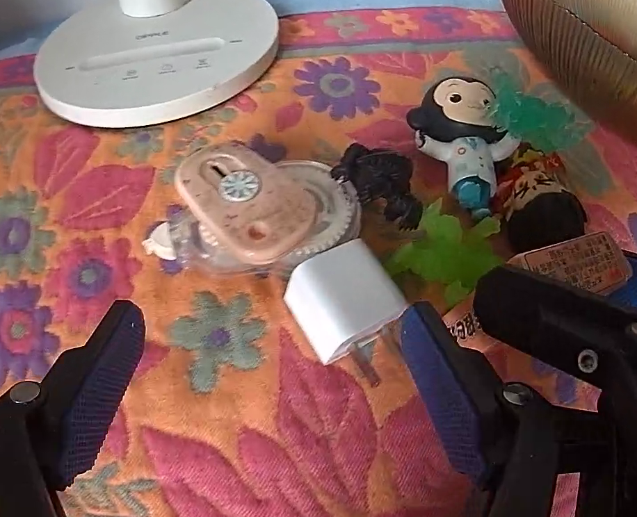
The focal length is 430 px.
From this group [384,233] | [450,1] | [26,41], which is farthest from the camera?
[450,1]

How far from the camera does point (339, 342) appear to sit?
125mm

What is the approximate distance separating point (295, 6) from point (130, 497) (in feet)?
0.990

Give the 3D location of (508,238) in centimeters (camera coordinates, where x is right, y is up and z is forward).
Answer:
(8.2, 0.6, 17.1)

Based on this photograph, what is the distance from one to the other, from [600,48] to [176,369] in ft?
0.754

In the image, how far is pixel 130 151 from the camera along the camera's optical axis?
185mm

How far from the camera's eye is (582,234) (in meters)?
0.151

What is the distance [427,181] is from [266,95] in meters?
0.094

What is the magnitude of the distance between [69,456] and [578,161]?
254 mm

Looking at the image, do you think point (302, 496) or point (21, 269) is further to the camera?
point (21, 269)

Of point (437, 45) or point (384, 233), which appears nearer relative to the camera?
point (384, 233)

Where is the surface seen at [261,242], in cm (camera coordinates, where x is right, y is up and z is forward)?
(-1.8, 0.5, 13.6)

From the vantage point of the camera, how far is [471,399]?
0.080 meters

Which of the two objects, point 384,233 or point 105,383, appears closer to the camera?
point 105,383

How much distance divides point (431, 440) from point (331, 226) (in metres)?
0.084

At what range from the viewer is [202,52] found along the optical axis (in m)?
0.208

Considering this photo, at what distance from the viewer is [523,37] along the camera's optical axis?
224 millimetres

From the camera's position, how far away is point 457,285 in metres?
0.149

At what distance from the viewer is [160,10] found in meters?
0.227

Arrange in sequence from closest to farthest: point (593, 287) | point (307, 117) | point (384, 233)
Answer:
point (593, 287)
point (384, 233)
point (307, 117)

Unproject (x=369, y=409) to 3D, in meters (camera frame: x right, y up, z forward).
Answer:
(0.017, -0.050, 0.134)

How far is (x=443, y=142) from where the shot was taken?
0.178 metres

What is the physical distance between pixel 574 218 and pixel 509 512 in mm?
134
